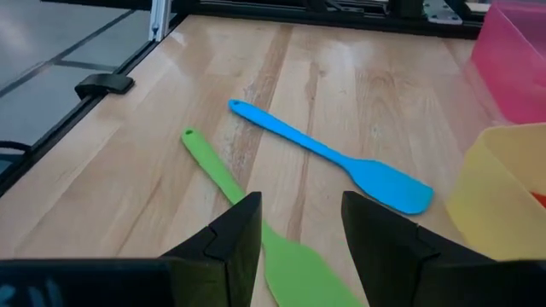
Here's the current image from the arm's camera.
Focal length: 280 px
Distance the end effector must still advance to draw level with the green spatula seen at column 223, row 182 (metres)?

Approx. 0.10 metres.

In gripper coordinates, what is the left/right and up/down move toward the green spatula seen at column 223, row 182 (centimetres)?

Shift 5 centimetres to the left and 4 centimetres down.

